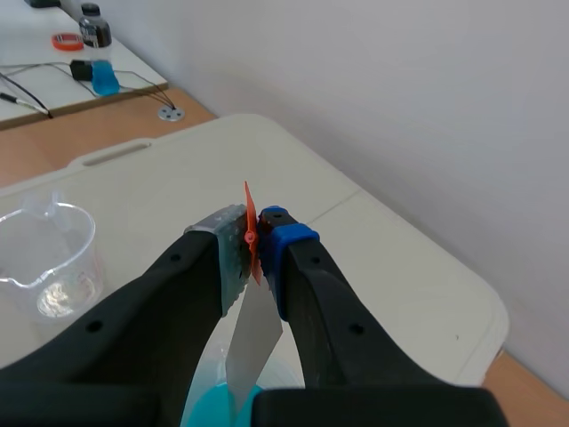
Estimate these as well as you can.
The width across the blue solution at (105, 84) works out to 65 millimeters.
